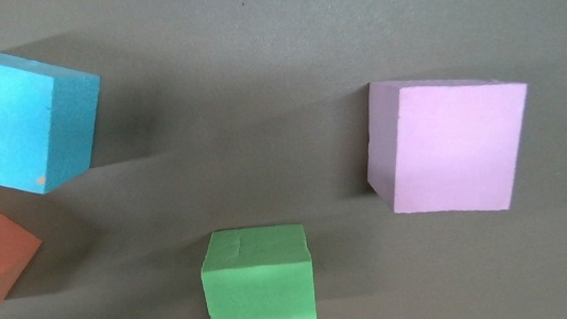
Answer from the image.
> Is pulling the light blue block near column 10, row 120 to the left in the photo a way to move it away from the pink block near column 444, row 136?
Yes
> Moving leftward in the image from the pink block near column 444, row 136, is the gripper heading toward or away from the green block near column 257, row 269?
Toward
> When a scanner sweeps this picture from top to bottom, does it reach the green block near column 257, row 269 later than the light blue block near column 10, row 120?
Yes
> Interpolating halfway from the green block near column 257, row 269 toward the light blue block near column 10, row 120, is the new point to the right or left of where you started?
Left
